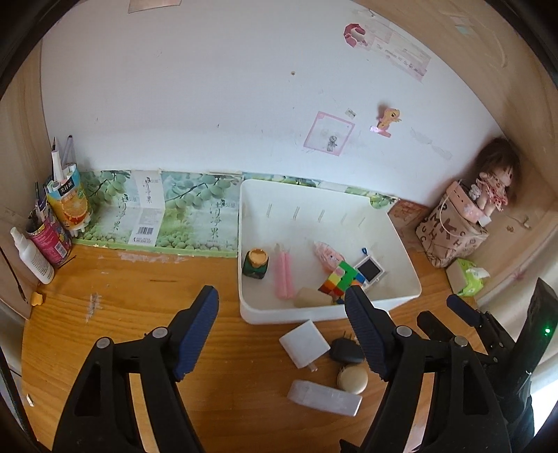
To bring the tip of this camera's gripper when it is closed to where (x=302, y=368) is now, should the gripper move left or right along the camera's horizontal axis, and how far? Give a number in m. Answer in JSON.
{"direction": "right", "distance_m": 0.034}

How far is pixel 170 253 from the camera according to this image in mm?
342

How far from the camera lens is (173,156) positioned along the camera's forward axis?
0.318 m

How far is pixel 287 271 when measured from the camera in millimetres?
364

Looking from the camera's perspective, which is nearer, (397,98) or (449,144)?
(397,98)

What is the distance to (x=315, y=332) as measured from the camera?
28.8cm

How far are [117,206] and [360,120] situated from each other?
512mm

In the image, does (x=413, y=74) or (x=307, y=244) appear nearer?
(x=413, y=74)

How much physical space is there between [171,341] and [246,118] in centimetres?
31.4

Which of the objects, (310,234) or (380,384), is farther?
(310,234)

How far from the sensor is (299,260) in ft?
1.323

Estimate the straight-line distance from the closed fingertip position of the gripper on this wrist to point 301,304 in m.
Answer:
0.209

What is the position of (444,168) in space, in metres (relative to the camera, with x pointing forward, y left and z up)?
(0.405, -0.416, 0.163)

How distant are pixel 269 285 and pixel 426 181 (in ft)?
1.477

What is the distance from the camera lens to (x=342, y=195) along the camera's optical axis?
436 millimetres

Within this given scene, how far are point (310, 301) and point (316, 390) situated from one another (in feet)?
0.454

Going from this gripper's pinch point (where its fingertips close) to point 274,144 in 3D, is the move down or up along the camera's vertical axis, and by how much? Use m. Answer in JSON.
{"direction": "up", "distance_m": 0.183}

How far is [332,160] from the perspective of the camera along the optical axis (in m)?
0.373

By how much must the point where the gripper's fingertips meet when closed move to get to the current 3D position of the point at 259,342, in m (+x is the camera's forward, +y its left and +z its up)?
(0.158, 0.029, -0.128)

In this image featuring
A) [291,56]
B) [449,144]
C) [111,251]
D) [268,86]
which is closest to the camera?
[291,56]

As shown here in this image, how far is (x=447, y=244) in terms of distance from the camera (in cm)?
44.8

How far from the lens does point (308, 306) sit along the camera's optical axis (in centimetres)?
31.6

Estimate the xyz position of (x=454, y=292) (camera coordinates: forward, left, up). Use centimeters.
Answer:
(44.7, -50.4, -17.1)

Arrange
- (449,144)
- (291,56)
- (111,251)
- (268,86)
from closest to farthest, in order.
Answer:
(291,56) < (268,86) < (111,251) < (449,144)

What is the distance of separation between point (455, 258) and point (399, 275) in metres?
0.305

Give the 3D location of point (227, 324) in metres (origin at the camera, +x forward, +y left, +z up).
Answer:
(0.295, 0.078, -0.137)

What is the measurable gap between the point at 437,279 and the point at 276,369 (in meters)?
0.500
